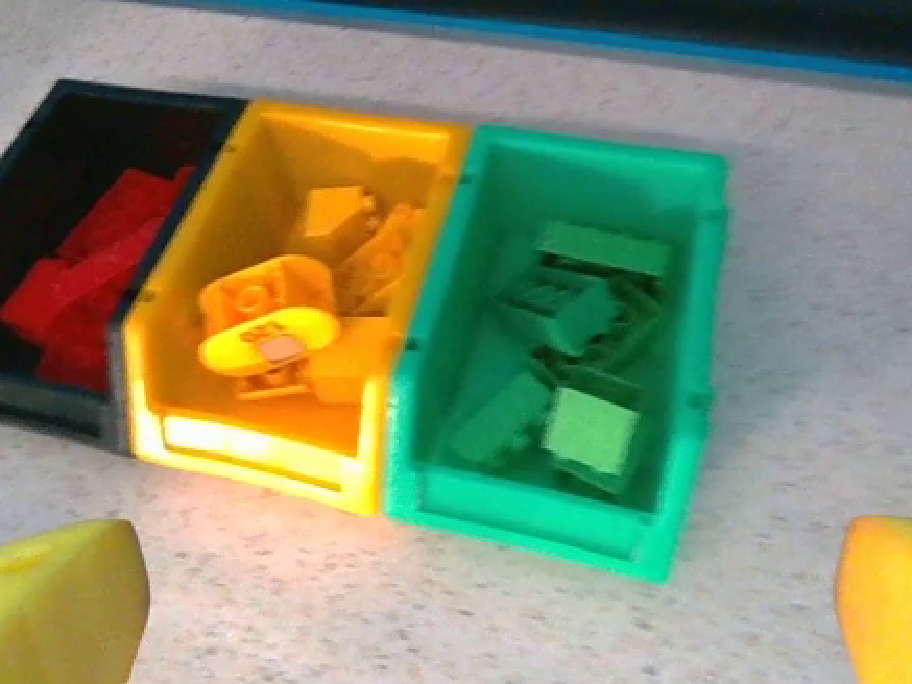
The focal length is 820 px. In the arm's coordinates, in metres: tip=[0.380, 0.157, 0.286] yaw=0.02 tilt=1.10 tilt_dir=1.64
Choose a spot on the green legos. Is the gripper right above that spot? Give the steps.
Green legos: pixel (579, 345)
Where the gripper would land: below the image
Offset right in the image ≈ 0.020 m
Offset up in the image ≈ 0.157 m
Image right, in the arm's axes = (cos(yaw), sin(yaw)) = (cos(0.02), sin(0.02)) = (1.000, 0.020)
Image up, in the arm's axes = (-sin(yaw), cos(yaw)) = (-0.020, 1.000)
Move = offset right × image right + offset up × image up = 0.020 × (1.000, 0.020) + 0.157 × (-0.020, 1.000) = (0.017, 0.157) m
Goal = tip + move = (0.380, 0.157) + (0.017, 0.157) = (0.397, 0.314) m
Distance to move = √(0.017² + 0.157²) = 0.158 m
Lined up (within 0.02 m)? 0.158 ≥ 0.02, so no
